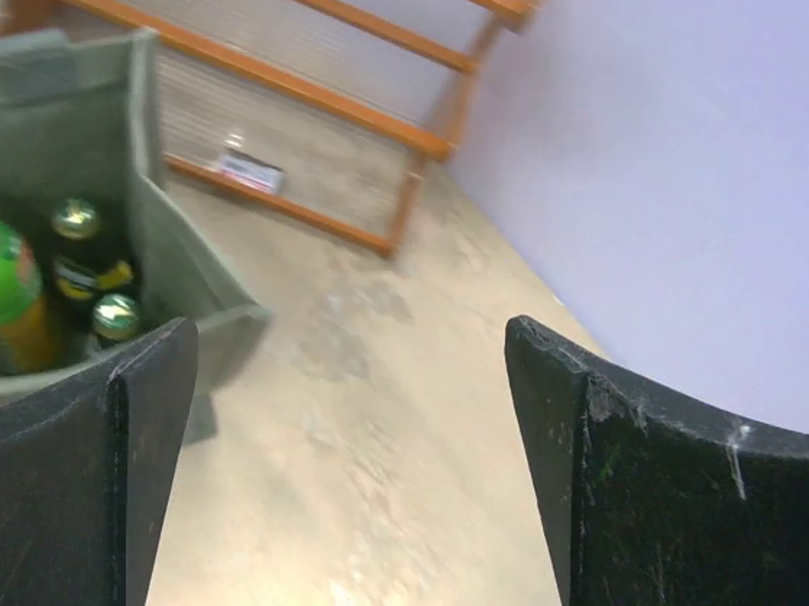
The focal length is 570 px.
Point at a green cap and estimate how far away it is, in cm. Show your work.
Location: (77, 222)
Opposite edges: (76, 198), (76, 239)
Apparent size = 239 - 198 = 41 px
Actual size ≈ 2.8 cm
Depth = focal length * actual size / apparent size = 570 * 2.8 / 41 = 38.9 cm
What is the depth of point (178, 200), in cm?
62.1
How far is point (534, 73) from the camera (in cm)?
58.6
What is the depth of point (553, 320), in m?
0.693
